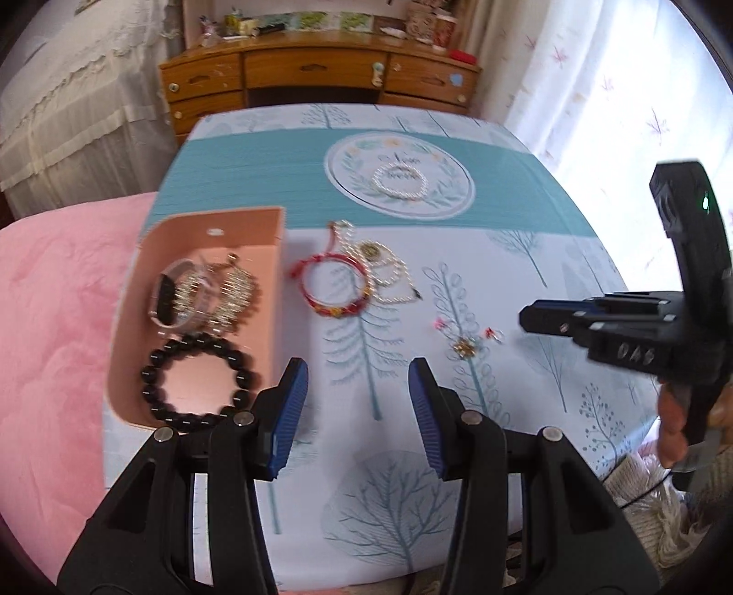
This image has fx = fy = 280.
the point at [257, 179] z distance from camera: 12.5 inches
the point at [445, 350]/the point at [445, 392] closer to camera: The point at [445, 392]
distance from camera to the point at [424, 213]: 12.3 inches
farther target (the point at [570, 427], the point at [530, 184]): The point at [530, 184]
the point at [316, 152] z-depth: 14.2 inches
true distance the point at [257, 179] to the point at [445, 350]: 11.4 inches
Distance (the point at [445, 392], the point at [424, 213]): 10.0 inches
